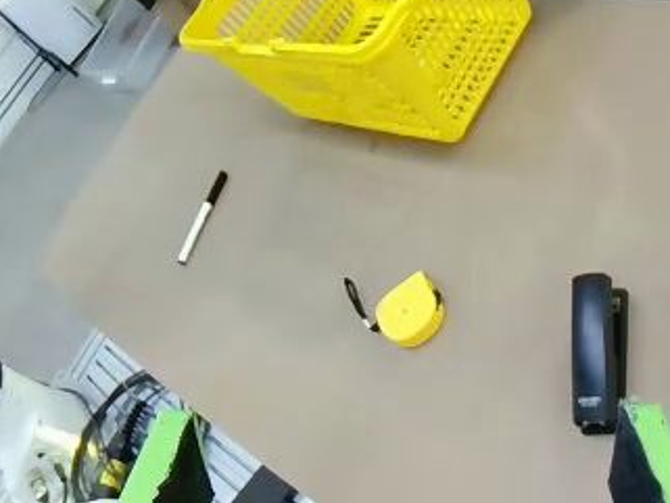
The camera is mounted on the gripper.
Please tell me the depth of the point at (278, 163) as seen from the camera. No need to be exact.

~94 centimeters

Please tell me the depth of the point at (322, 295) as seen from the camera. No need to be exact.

~78 centimeters

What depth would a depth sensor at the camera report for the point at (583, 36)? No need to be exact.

~74 centimeters

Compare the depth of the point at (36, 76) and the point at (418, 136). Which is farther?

the point at (36, 76)

